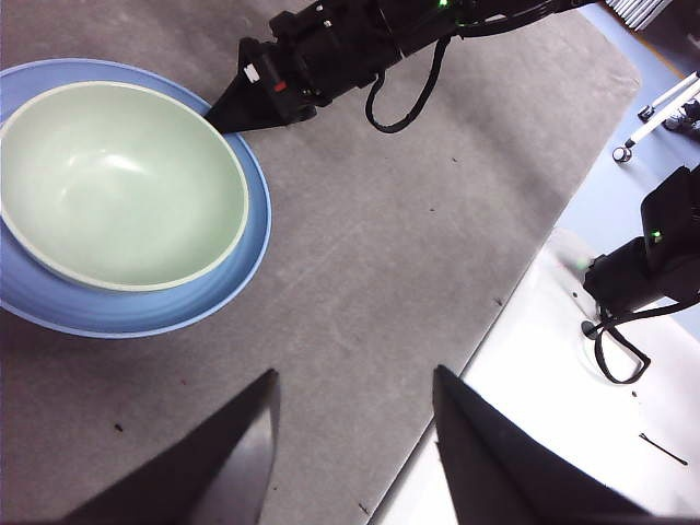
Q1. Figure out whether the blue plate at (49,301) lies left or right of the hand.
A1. Left

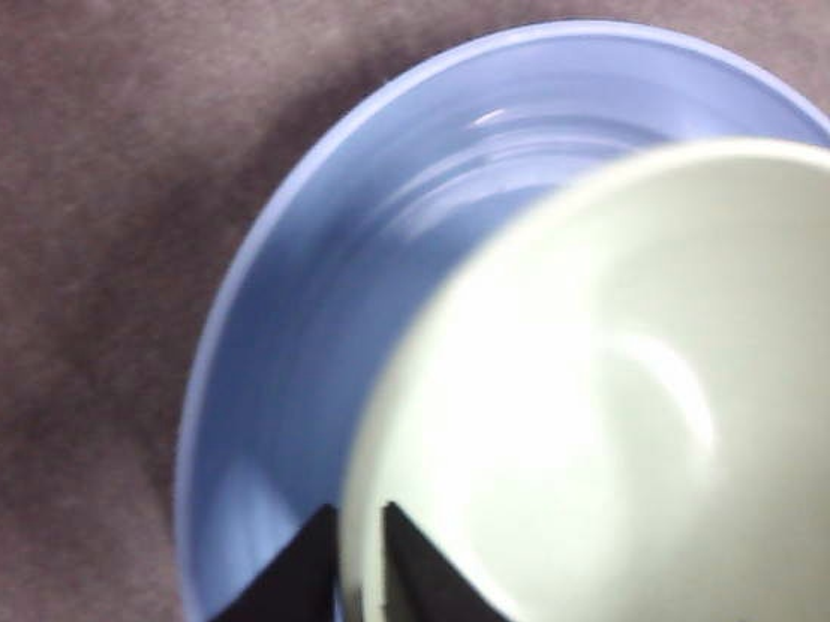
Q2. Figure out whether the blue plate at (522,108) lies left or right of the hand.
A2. Right

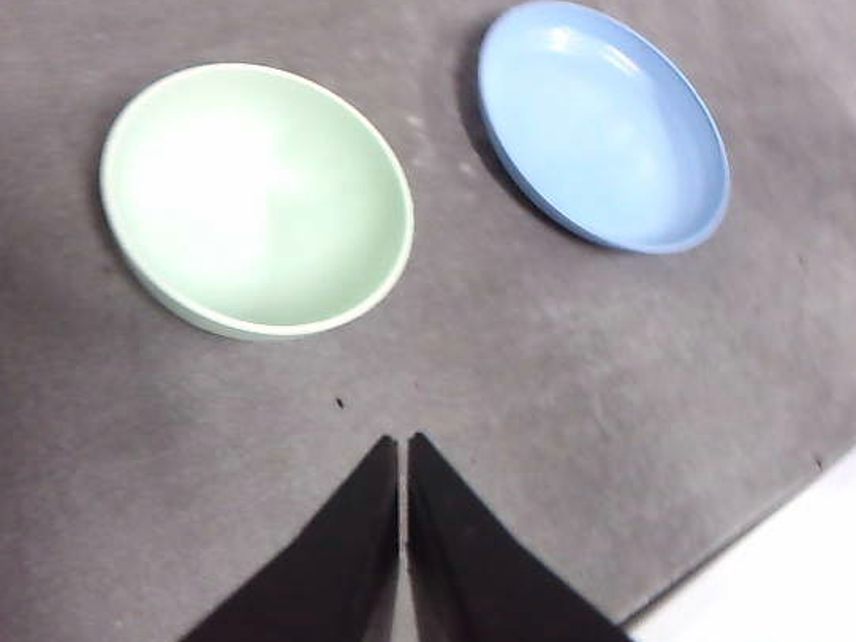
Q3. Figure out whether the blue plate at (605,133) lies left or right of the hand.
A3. Right

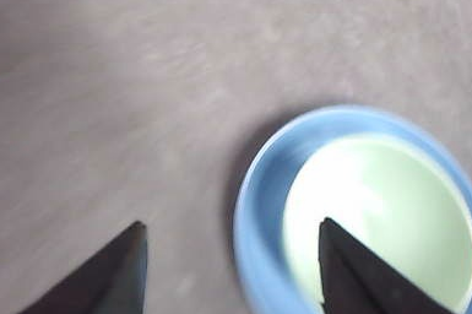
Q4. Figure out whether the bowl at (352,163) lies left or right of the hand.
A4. Right

